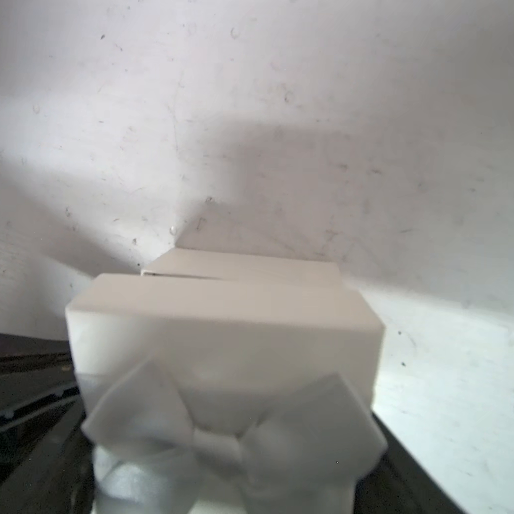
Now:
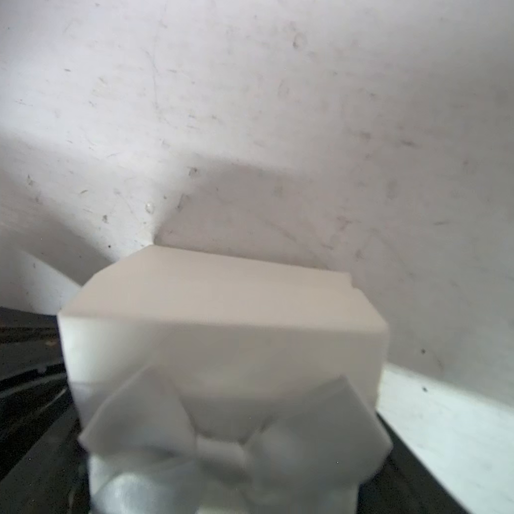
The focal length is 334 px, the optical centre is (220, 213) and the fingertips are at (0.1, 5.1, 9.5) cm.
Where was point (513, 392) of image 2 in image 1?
[470, 360]
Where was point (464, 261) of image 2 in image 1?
[425, 259]
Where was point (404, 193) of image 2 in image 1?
[376, 209]
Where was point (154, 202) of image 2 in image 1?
[176, 226]
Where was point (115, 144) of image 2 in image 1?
[142, 180]
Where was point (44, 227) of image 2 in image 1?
[80, 251]
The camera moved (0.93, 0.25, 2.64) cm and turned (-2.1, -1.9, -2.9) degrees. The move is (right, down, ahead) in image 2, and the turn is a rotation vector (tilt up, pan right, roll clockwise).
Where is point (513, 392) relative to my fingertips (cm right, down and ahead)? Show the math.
In image 1: (470, 360)
Lens distortion: small
With the camera's turn undone = (470, 360) rotated by (2.1, 1.9, 2.9) degrees = (476, 362)
Disparity in x = 476 - 513 = -37 px
Pixels from centre = 476 - 220 = 256 px
Depth = (focal length · move right - pixels from centre · move ahead) / disparity = (334 · 0.93 - 256 · 2.64) / (-37) = (310.62 - 675.84) / (-37) = -365.22 / (-37) = 9.9 cm
Right of the camera ≈ 8.7 cm
Down from the camera ≈ 5.0 cm
From the fingertips = (right, down, depth) - fingertips = (8.7, 5.0, 9.9) - (0.1, 5.1, 9.5) = (8.6, -0.1, 0.4) cm
Is that point where the fingertips would close? no
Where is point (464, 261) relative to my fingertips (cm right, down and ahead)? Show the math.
In image 1: (425, 259)
Lens distortion: small
With the camera's turn undone = (425, 259) rotated by (2.1, 1.9, 2.9) degrees = (437, 258)
Disparity in x = 437 - 464 = -27 px
Pixels from centre = 437 - 220 = 217 px
Depth = (focal length · move right - pixels from centre · move ahead) / disparity = (334 · 0.93 - 217 · 2.64) / (-27) = (310.62 - 572.88) / (-27) = -262.26 / (-27) = 9.7 cm
Right of the camera = (x - centre x) · depth / focal length = (464 - 220) · 9.7 / 334 = 7.1 cm
Down from the camera = (y - centre y) · depth / focal length = (261 - 213) · 9.7 / 334 = 1.4 cm
From the fingertips = (right, down, depth) - fingertips = (7.1, 1.4, 9.7) - (0.1, 5.1, 9.5) = (7.0, -3.7, 0.2) cm
Is that point where the fingertips would close? no
